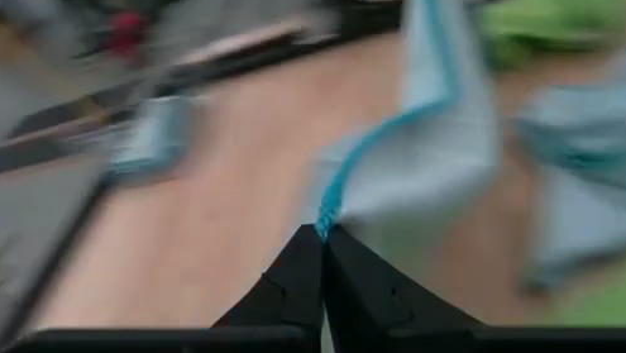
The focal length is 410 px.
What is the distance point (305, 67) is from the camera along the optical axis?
639 mm

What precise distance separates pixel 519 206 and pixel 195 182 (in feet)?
1.200

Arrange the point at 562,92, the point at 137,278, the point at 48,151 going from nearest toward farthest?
the point at 562,92 < the point at 137,278 < the point at 48,151

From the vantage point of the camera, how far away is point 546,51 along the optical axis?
46.2cm

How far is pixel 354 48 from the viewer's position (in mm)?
628

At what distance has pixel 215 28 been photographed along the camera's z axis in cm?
341.6

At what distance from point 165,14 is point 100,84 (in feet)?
4.282

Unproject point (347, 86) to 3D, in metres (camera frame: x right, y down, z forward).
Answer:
(0.045, -0.122, 0.558)

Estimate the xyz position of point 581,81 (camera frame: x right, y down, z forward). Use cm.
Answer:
(26.2, -9.3, 41.8)

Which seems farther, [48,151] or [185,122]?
[48,151]

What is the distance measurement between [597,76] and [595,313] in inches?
11.01

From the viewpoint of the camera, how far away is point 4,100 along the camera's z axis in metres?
4.117

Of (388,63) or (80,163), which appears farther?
(80,163)

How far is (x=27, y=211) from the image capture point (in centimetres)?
237.7

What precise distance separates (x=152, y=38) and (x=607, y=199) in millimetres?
4173

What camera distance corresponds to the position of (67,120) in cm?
316.5

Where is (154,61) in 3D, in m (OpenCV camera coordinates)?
(-1.342, -0.977, 3.368)

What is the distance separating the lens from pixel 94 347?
0.033m

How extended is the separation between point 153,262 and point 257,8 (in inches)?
128.95

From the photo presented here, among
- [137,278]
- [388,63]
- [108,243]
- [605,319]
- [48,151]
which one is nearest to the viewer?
[605,319]

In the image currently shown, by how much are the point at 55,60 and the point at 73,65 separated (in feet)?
1.875

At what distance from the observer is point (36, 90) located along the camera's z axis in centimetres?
399.9

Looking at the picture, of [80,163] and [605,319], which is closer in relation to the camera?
[605,319]
